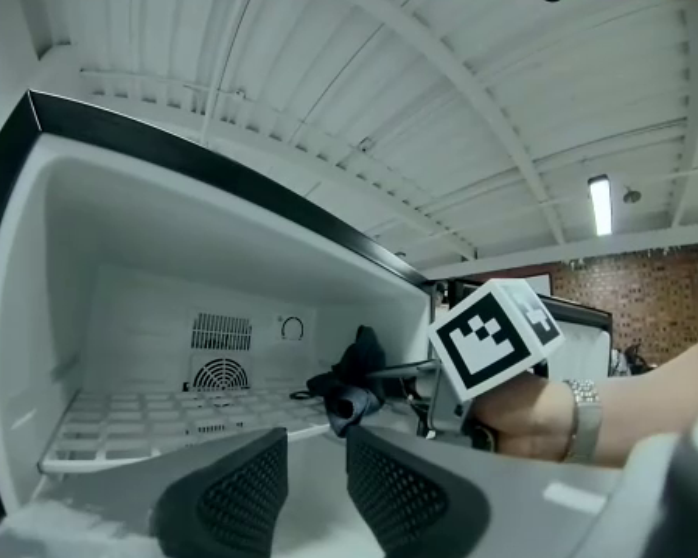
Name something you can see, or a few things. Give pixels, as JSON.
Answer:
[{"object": "wire shelf", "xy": [156, 418]}]

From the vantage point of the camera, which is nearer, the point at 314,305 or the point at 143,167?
the point at 143,167

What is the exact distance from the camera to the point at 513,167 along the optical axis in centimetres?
211.7

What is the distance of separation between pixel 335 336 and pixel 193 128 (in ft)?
7.722

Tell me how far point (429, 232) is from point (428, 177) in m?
0.993

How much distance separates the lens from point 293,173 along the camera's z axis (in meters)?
2.598

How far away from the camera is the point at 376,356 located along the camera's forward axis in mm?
284

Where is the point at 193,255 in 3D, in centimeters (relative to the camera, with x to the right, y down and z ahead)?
(-13.0, -2.3, 17.3)

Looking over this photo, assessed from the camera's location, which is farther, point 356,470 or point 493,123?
point 493,123

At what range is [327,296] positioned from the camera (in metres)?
0.335

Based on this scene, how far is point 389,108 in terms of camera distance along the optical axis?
5.680 ft

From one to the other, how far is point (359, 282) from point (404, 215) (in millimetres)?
3048

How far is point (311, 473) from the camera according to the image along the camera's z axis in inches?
13.45

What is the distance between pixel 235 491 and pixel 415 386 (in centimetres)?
18.0

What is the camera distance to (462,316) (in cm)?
16.8

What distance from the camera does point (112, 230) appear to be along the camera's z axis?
0.109 meters

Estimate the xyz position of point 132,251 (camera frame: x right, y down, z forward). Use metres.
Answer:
(-0.178, -0.030, 0.149)

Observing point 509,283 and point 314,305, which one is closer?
point 509,283
